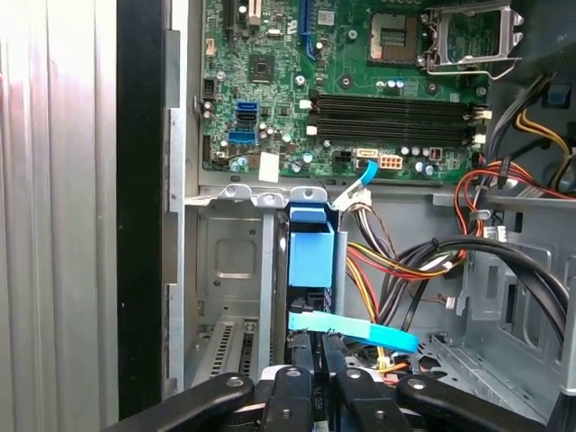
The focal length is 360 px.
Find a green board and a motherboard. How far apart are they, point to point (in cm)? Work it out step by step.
Green board: pixel (230, 63), depth ≈ 29.5 cm
Motherboard: pixel (319, 85), depth ≈ 29.9 cm
Offset across the image ≈ 7.6 cm
Depth offset = 29.9 − 29.5 = 0.4 cm
Straight-line distance = √(offset across the image² + depth offset²) = √(7.6² + 0.4²) = 7.6 cm
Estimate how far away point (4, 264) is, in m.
0.315
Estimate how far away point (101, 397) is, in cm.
33.1
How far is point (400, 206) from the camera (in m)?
0.327
